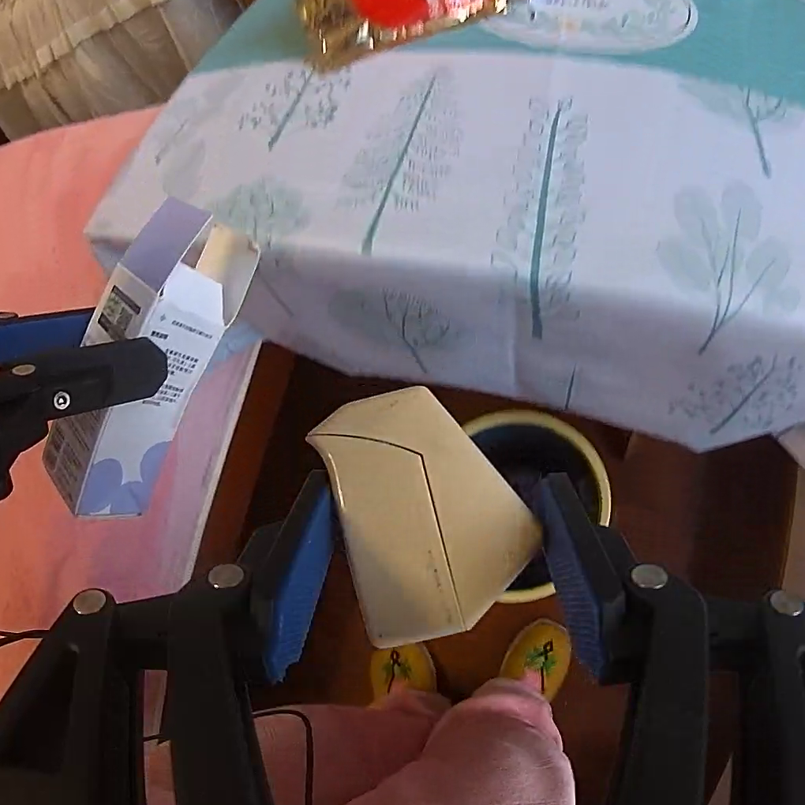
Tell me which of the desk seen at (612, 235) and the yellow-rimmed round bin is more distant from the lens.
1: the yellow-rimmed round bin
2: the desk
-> 1: the yellow-rimmed round bin
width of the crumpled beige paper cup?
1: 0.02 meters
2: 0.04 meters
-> 2: 0.04 meters
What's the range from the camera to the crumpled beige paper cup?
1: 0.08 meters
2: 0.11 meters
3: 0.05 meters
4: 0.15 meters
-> 2: 0.11 meters
